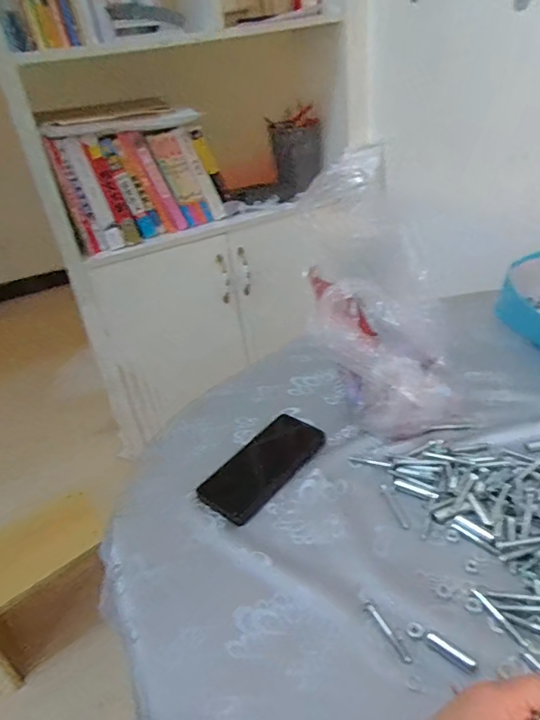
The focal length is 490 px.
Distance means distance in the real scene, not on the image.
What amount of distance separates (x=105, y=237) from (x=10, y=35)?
0.400 metres

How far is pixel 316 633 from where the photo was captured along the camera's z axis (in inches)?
16.91

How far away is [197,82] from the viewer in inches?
43.92

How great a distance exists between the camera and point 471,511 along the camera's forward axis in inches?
19.95

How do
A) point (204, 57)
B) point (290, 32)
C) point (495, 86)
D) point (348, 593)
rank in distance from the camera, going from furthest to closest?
point (290, 32) > point (204, 57) > point (495, 86) > point (348, 593)

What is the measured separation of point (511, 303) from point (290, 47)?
88.7cm

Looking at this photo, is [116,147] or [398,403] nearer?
[398,403]

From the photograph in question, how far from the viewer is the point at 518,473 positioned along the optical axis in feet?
1.761

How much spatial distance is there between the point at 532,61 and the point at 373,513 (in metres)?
0.865

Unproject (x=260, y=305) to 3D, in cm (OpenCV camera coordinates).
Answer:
(-3.0, -17.2, 154.7)

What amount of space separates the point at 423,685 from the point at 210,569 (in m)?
0.215

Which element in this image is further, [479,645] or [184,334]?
[184,334]

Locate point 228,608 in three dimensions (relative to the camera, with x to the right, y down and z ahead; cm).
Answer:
(-3.9, 23.1, 45.9)

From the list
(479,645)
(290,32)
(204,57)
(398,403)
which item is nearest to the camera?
(479,645)

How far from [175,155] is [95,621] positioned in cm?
116.7

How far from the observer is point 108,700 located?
1.142 m

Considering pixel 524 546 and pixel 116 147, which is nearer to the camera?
pixel 524 546

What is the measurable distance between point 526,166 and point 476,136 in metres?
0.138

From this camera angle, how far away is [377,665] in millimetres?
403

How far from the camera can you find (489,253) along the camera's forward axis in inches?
44.31

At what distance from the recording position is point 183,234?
1.245m

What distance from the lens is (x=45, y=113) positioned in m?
1.097

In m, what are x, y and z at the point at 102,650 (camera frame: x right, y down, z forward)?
(-0.402, 0.698, 1.184)
